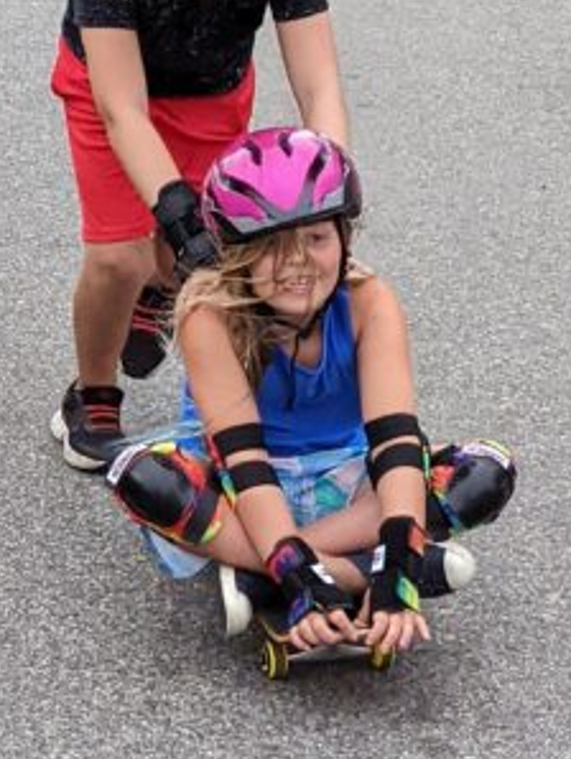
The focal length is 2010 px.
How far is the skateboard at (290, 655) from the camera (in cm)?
318.8
